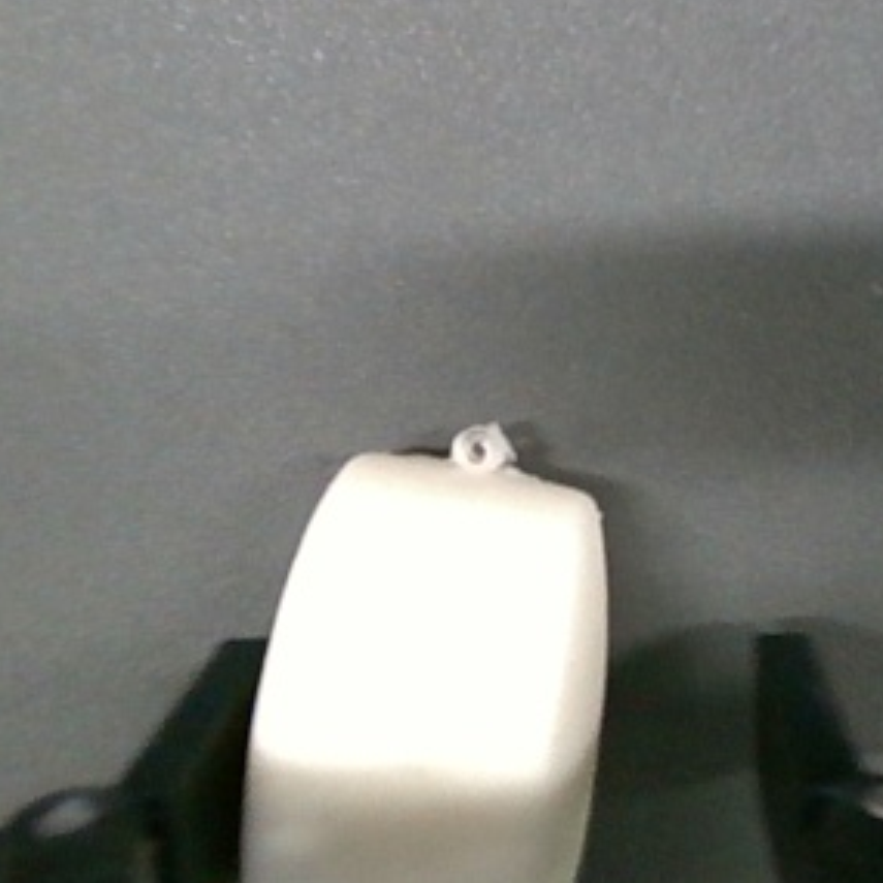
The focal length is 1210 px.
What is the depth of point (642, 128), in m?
0.15
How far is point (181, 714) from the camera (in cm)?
13.7
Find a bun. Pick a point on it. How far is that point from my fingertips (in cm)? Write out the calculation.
Where the fingertips would meet: at (519, 743), depth ≈ 16.4 cm
Bun: at (422, 754), depth ≈ 12.2 cm
Forward = object depth − fingertip depth = 12.2 − 16.4 = -4.2 cm
Right of the fingertips ≈ -0.7 cm
Down from the fingertips ≈ -1.5 cm
Total distance = √(forward² + right² + down²) = √((-4.2)² + (-0.7)² + (-1.5)²) = 4.5 cm
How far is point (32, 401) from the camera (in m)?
0.16
